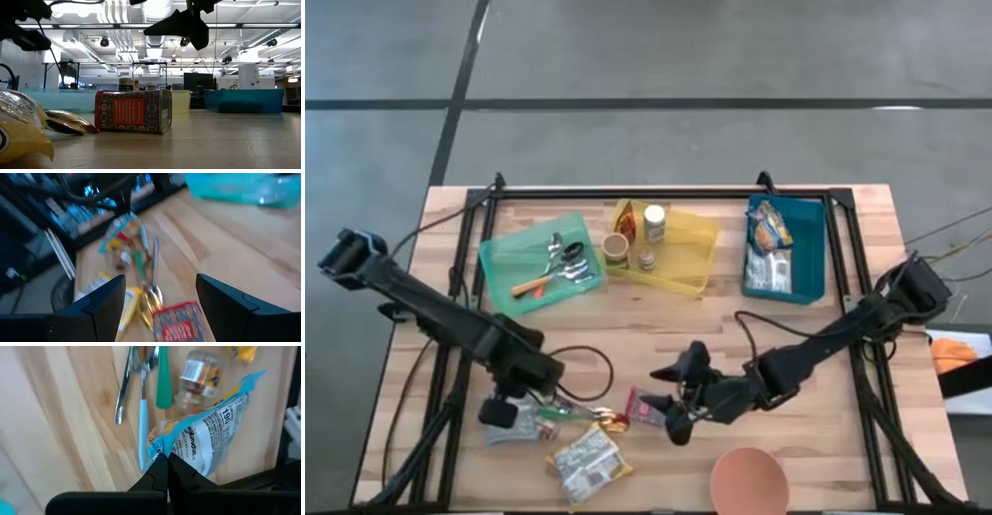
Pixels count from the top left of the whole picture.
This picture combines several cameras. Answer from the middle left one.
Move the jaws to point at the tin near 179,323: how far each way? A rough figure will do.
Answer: 1 inch to the right and 4 inches down
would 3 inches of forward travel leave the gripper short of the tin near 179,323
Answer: no
